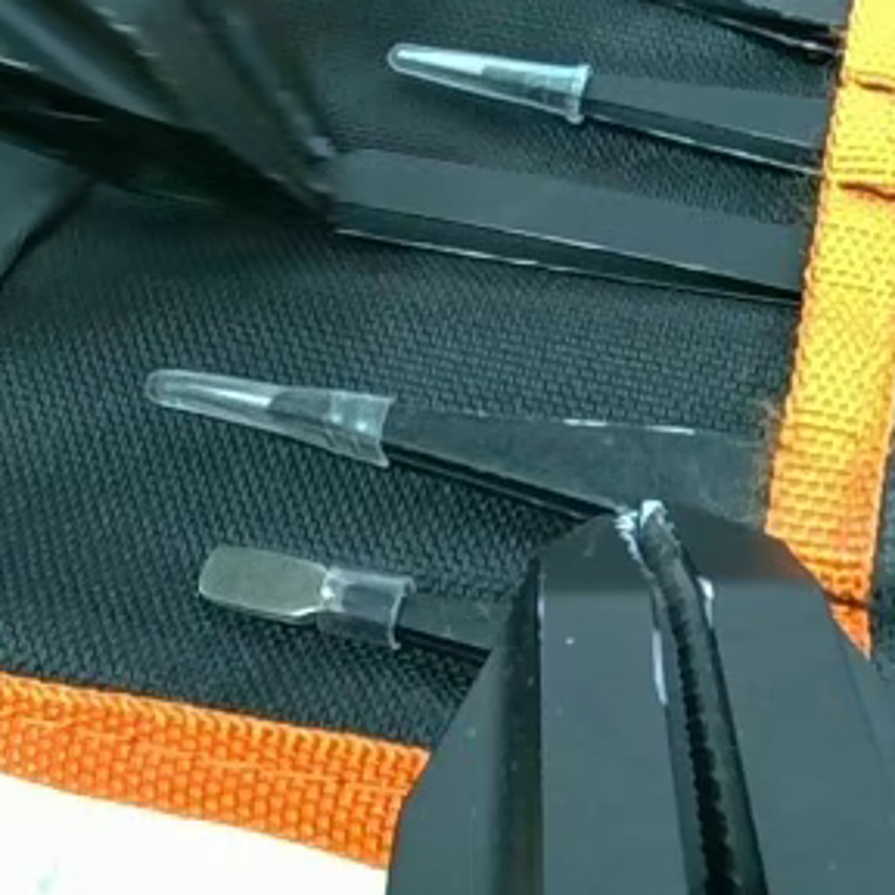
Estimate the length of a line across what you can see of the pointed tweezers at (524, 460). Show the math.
Physical size ~ 5.0 cm
Opposite edges: (242, 427), (757, 488)
Size in pixels = sqrt((757 - 242)**2 + (488 - 427)**2) = 519 px
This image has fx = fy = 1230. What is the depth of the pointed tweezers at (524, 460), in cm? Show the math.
Depth = focal length * physical size / size in pixels = 1230 * 5.0 / 519 = 11.8 cm
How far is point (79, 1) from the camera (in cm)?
10.6
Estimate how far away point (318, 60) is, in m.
0.143
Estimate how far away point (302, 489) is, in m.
0.117
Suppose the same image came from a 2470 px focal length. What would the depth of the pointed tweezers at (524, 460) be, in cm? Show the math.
Depth = focal length * physical size / size in pixels = 2470 * 5.0 / 519 = 23.8 cm
